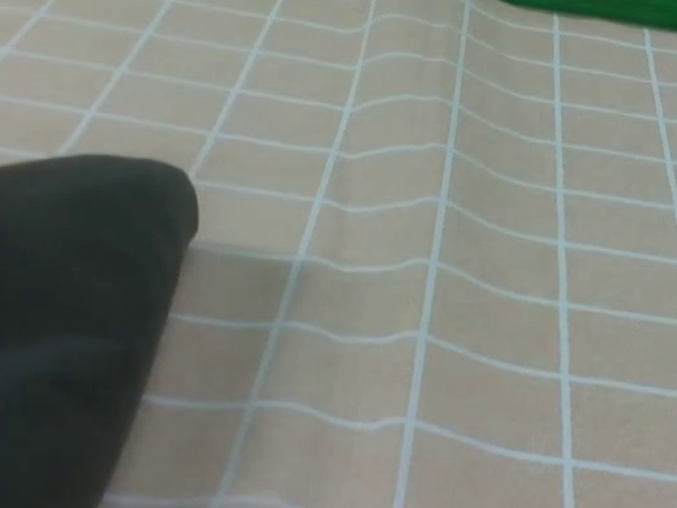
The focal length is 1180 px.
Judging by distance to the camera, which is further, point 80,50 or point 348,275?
point 80,50

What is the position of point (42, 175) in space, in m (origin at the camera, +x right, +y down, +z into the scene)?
(-0.089, -0.024, 0.375)

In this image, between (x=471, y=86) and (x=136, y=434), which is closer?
(x=136, y=434)

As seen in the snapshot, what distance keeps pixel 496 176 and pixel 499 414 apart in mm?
134

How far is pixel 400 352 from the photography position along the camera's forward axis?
0.36 metres

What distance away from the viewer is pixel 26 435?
0.970 ft

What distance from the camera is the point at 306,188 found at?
43.8 cm

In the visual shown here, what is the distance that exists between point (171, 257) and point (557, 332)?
124mm

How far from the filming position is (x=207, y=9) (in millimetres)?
555

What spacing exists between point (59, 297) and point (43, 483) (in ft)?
0.20

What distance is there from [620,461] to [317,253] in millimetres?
128

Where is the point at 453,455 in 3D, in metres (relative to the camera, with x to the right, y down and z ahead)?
(0.032, 0.056, 0.328)

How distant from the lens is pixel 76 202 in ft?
1.17

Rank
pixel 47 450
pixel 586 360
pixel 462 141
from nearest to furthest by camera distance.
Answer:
pixel 47 450, pixel 586 360, pixel 462 141

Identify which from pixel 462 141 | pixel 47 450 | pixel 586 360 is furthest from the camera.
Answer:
pixel 462 141

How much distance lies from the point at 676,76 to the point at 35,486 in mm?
374

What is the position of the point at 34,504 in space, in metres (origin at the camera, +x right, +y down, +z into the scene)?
(-0.069, 0.058, 0.281)

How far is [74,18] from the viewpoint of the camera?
53.5cm

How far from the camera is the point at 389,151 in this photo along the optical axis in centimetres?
45.4

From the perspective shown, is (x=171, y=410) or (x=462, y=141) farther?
(x=462, y=141)

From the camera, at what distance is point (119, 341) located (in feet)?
1.05

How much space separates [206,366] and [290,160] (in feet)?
0.40

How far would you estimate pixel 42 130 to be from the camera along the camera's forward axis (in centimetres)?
45.4
